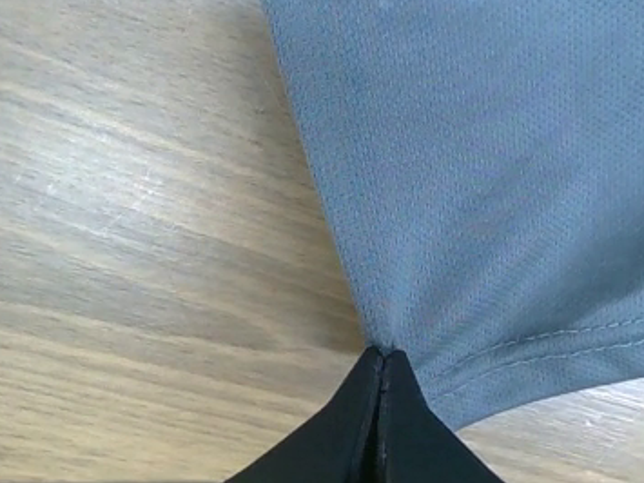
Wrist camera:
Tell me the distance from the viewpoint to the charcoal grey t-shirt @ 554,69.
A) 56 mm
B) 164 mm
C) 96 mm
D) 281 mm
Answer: B
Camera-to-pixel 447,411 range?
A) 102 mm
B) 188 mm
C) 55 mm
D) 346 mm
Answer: B
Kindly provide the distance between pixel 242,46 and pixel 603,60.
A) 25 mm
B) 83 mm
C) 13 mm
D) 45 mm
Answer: B
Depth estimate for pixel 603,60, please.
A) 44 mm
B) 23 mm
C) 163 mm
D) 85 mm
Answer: C
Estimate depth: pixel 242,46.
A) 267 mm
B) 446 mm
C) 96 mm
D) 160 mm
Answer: D
